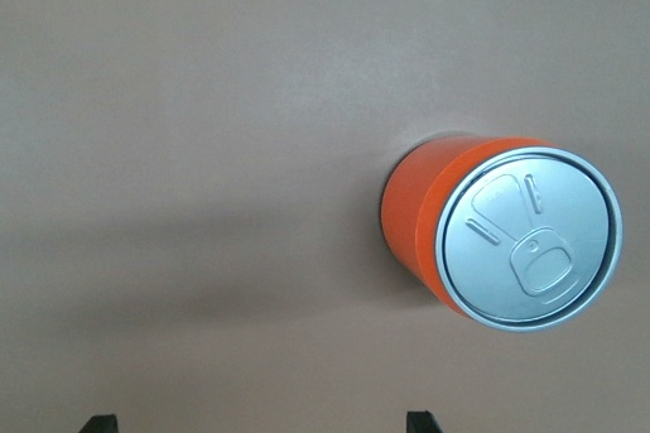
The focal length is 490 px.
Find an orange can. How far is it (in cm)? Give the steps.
Location: (504, 224)
Edge pixels: (501, 138), (501, 328)
Apparent size = 328 − 138 = 190 px
True size ≈ 17.0 cm
Depth = focal length × true size / apparent size = 490 × 17.0 / 190 = 43.8 cm
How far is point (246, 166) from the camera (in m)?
0.60
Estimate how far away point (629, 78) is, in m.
0.59
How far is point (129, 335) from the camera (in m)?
0.65
